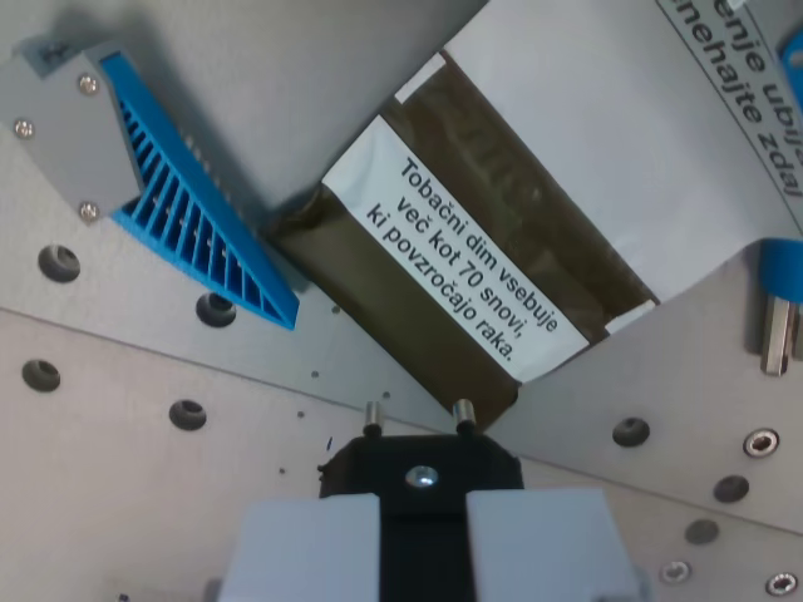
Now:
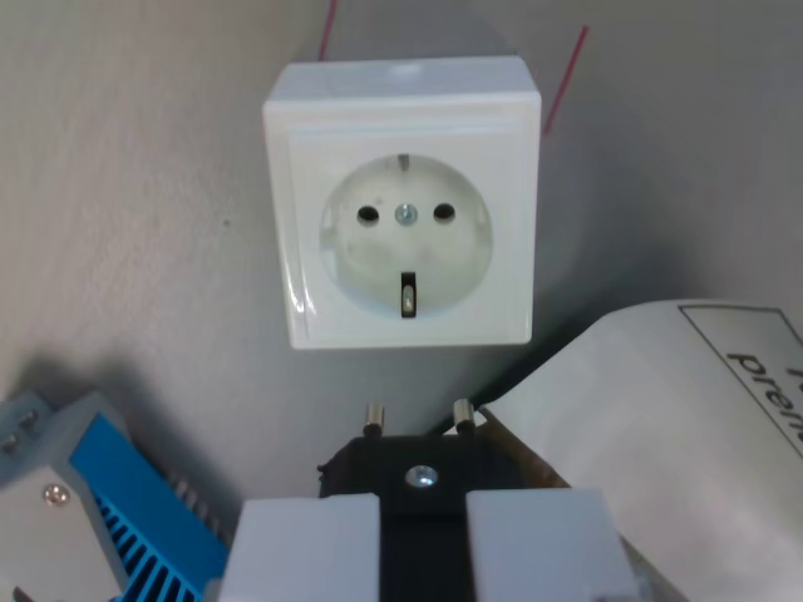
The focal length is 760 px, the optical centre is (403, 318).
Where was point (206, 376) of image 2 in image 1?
[211, 27]
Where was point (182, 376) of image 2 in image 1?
[191, 27]
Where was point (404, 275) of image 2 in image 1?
out of view
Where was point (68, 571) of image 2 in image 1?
[95, 167]
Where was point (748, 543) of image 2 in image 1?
[664, 188]
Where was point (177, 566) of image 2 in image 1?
[186, 179]
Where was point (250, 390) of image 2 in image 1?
[248, 42]
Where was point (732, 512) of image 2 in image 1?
[649, 154]
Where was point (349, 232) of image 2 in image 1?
out of view
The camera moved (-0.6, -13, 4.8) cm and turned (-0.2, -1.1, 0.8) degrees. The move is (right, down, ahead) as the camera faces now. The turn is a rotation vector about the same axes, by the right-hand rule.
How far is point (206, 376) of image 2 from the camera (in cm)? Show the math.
In image 1: (211, 27)
Lens distortion: small
With the camera's turn undone = (211, 27) rotated by (0.2, 1.1, -0.8) degrees = (222, 28)
Disparity in y = 28 − 376 = -348 px
Pixels from centre = 28 − 318 = -290 px
Depth = (focal length × move down − pixels from centre × move ahead) / disparity = (760 × (-13) − (-290) × 4.8) / (-348) = (-9880 − (-1392)) / (-348) = -8488 / (-348) = 24.4 cm
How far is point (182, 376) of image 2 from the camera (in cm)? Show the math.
In image 1: (191, 27)
Lens distortion: small
With the camera's turn undone = (191, 27) rotated by (0.2, 1.1, -0.8) degrees = (202, 28)
Disparity in y = 28 − 376 = -348 px
Pixels from centre = 28 − 318 = -290 px
Depth = (focal length × move down − pixels from centre × move ahead) / disparity = (760 × (-13) − (-290) × 4.8) / (-348) = (-9880 − (-1392)) / (-348) = -8488 / (-348) = 24.4 cm
